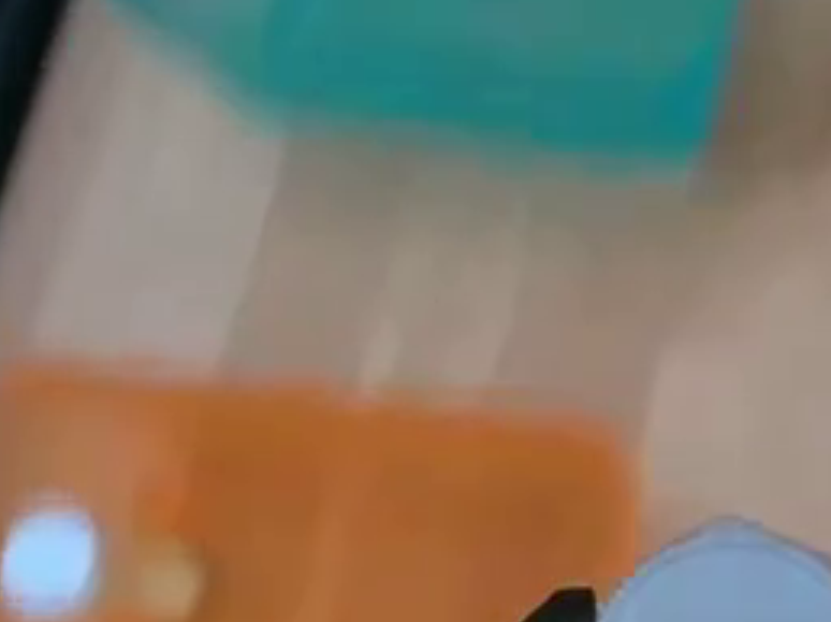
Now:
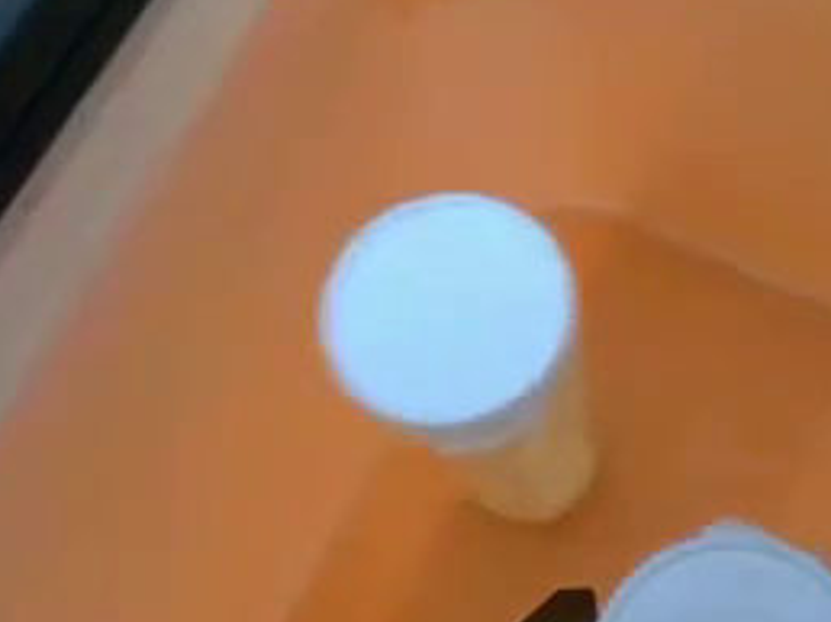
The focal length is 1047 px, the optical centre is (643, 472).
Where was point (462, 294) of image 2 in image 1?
[38, 579]
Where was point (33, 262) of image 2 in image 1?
out of view
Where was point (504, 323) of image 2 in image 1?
[56, 587]
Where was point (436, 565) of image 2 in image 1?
out of view
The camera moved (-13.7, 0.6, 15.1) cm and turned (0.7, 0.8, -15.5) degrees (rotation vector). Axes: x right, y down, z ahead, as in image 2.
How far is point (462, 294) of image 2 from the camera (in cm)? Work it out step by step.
In image 1: (38, 579)
Lens distortion: small
With the camera's turn undone = (38, 579) rotated by (-0.7, -0.8, 15.5) degrees = (10, 424)
Shift in x = 10 − 462 = -452 px
Pixels from centre = 10 − 643 = -633 px
Depth = (focal length × move right − pixels from centre × move ahead) ÷ shift = (1047 × (-13.7) − (-633) × 15.1) ÷ (-452) = (-14343.9 − (-9558.3)) ÷ (-452) = -4785.6 ÷ (-452) = 10.6 cm
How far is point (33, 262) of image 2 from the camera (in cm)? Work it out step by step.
In image 1: out of view, so can't triangulate
Depth ≈ 17.3 cm
